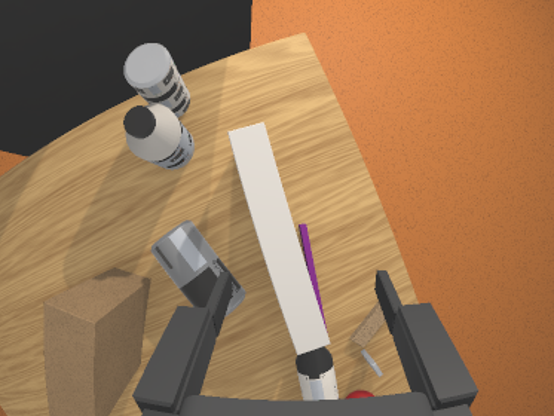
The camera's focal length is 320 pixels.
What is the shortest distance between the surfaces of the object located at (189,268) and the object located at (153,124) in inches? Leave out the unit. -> 3
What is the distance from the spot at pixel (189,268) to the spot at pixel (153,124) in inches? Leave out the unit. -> 7
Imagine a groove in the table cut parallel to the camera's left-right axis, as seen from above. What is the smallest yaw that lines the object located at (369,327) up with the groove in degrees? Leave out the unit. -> 51
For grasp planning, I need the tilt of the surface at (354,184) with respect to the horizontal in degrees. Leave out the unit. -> 0
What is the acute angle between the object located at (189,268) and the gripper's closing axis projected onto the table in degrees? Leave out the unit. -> 54
